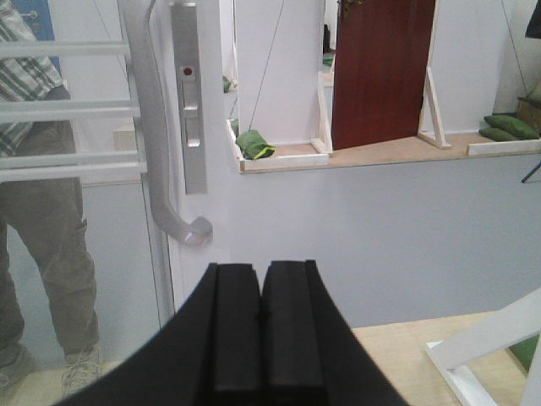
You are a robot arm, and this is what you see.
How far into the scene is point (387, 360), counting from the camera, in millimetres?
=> 1278
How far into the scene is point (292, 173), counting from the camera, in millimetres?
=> 2849
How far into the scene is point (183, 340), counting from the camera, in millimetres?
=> 82
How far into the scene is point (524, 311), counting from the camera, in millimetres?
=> 902
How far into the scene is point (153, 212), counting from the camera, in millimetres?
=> 452
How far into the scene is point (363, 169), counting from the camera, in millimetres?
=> 2890
